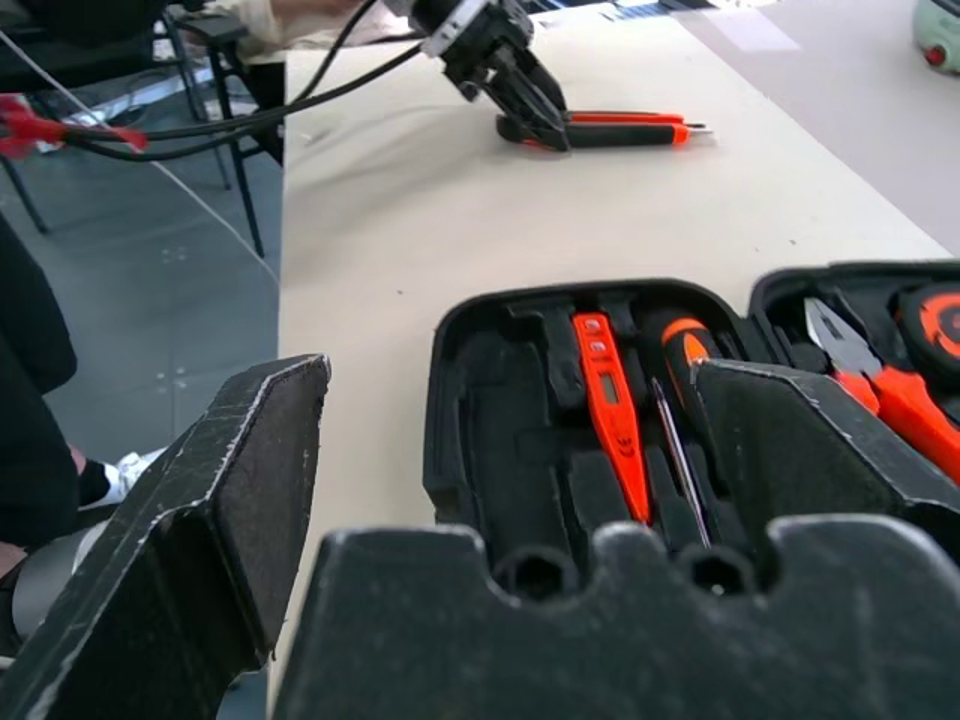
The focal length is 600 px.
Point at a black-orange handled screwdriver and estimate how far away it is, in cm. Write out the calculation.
Pixel: (608, 390)
Opposite edges: (592, 424), (635, 413)
Apparent span = √((635 - 592)² + (424 - 413)²) = 44 px
True span ≈ 1.8 cm
Distance from the camera = focal length · true span / apparent span = 600 · 1.8 / 44 = 24.5 cm
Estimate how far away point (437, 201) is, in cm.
39.5
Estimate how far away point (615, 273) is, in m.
0.339
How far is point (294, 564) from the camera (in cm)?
7.8
